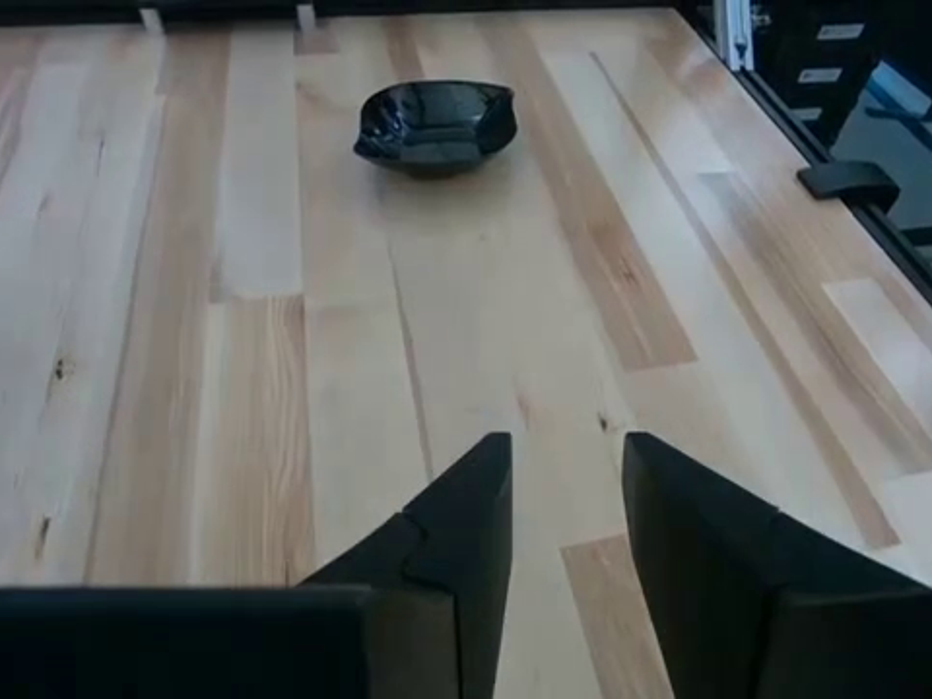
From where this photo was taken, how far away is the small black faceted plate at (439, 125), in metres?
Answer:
0.368 m
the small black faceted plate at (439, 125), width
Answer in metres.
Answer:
0.090 m
